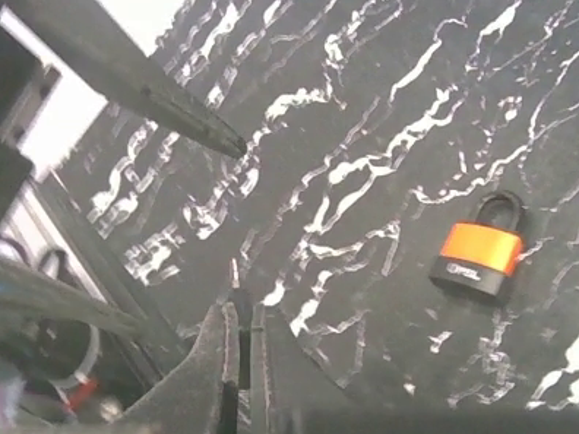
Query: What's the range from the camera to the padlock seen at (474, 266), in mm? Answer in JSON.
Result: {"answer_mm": 377}
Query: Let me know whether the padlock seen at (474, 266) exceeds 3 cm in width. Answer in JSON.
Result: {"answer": true}
